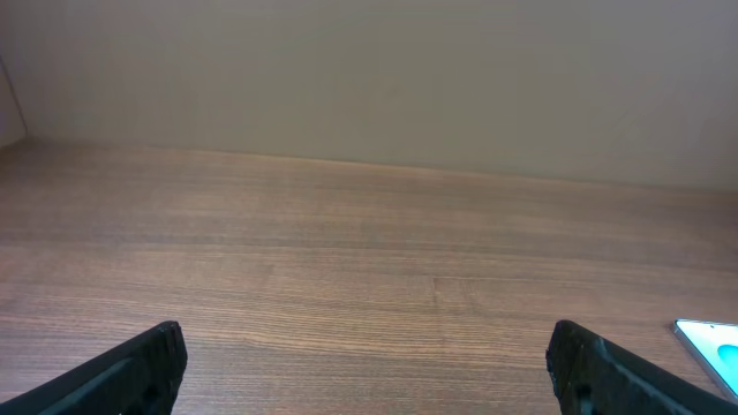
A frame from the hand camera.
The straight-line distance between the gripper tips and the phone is 16 inches.
